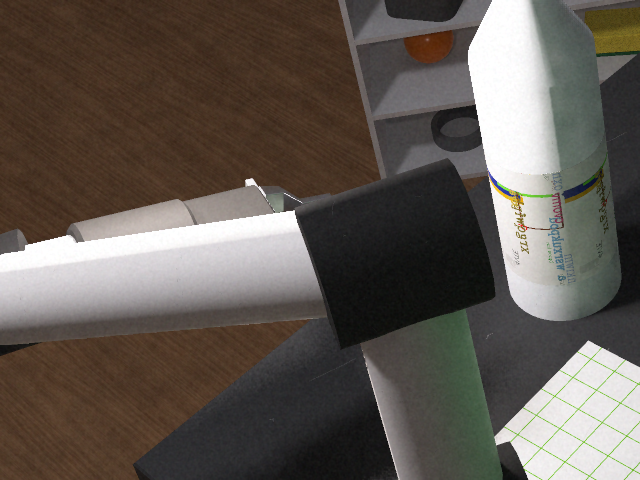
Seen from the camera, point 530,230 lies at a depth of 4 feet.
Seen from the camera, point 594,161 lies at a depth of 4 feet.
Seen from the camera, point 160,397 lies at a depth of 9 feet.
